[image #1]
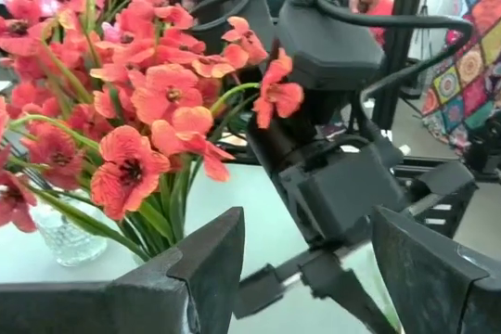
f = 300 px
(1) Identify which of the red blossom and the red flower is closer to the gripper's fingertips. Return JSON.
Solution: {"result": "red flower"}
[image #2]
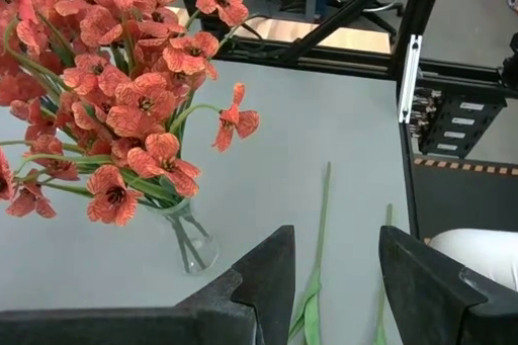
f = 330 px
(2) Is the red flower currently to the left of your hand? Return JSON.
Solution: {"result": true}
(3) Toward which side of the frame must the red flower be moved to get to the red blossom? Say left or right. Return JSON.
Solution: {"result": "right"}
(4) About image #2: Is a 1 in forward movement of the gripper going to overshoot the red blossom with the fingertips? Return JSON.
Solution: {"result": false}
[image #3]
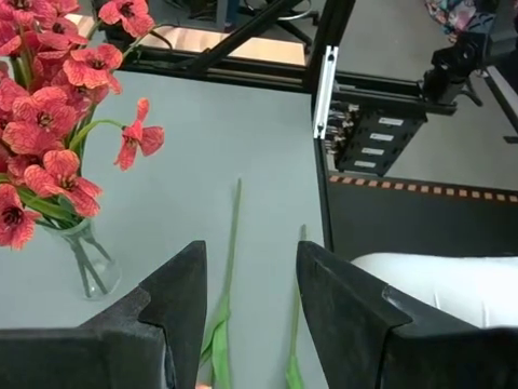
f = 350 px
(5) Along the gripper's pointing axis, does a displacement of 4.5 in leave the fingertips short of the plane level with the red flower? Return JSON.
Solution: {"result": false}
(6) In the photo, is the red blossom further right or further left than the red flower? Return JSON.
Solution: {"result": "right"}
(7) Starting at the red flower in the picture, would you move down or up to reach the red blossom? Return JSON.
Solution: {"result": "up"}
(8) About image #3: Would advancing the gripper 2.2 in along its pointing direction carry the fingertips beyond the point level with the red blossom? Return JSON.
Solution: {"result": false}
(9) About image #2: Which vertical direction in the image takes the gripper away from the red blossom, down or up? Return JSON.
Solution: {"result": "down"}
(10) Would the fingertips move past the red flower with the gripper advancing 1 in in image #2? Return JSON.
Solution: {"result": false}
